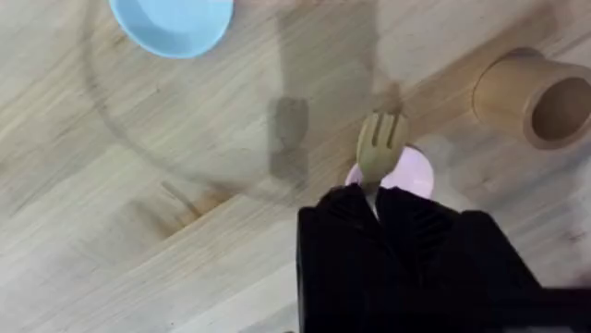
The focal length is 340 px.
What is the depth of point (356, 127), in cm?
27.8
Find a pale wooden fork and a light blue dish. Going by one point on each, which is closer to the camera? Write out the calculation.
Pale wooden fork: pixel (379, 147), depth ≈ 18.8 cm
Light blue dish: pixel (172, 18), depth ≈ 23.0 cm
Compare the depths: 18.8 < 23.0
Answer: pale wooden fork
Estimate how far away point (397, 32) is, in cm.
25.1
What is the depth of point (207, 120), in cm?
26.4
